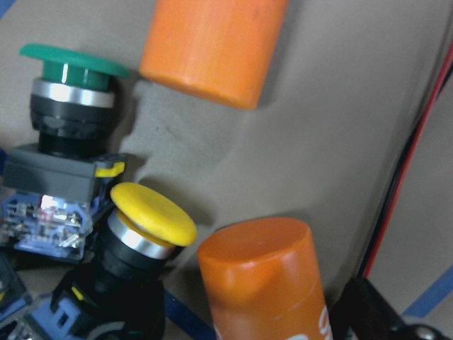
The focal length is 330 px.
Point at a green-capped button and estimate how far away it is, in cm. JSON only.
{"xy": [66, 66], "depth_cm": 11.8}
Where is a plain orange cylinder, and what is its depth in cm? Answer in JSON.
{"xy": [208, 49], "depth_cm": 10.5}
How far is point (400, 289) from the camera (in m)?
0.16
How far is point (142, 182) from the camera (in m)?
0.15
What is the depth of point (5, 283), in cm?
11.6
